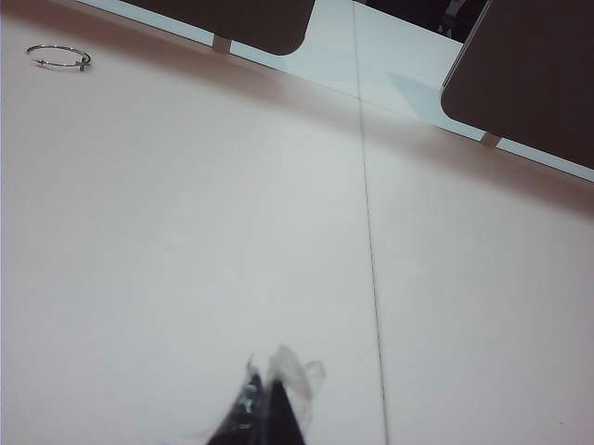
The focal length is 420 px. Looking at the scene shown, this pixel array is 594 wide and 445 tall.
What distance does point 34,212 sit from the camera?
0.27 m

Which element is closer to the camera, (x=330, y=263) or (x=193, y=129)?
(x=330, y=263)

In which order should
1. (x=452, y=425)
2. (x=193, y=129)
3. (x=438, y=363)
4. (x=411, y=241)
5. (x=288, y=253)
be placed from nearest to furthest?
(x=452, y=425), (x=438, y=363), (x=288, y=253), (x=411, y=241), (x=193, y=129)

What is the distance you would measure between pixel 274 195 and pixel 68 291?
0.18 m

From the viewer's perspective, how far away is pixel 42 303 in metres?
0.22

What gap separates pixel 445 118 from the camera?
0.66 m

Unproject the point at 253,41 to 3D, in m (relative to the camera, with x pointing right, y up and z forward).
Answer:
(-0.067, 0.239, 0.554)

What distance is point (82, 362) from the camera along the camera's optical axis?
0.671 ft

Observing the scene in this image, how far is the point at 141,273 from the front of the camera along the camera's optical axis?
25.6 centimetres

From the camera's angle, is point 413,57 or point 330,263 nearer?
point 330,263

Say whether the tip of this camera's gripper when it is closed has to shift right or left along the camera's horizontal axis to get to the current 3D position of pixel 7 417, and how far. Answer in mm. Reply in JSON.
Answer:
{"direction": "left", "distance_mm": 116}

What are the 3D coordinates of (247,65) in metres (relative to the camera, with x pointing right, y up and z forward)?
(-0.077, 0.213, 0.569)

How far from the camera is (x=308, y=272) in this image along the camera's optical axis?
302 millimetres

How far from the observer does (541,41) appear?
1.716 ft

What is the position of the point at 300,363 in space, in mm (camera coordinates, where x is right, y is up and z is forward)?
(-3, -80, 241)

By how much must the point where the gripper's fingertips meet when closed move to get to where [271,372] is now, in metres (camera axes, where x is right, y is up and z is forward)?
(-0.009, -0.044, 0.137)

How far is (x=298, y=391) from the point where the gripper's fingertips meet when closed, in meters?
0.14

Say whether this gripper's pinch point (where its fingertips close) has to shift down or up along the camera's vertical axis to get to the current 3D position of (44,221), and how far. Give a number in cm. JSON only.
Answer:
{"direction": "up", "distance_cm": 3.9}

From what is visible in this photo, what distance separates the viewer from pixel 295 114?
498 mm

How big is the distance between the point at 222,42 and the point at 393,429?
1.692 ft

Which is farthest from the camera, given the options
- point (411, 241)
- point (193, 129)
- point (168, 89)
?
point (168, 89)

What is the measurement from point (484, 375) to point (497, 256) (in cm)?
15.0

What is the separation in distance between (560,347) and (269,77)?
1.460ft

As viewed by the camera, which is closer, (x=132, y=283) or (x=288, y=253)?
(x=132, y=283)

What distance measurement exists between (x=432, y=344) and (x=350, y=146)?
25.8 centimetres

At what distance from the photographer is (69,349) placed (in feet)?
0.68

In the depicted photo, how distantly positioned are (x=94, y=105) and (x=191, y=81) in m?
0.13
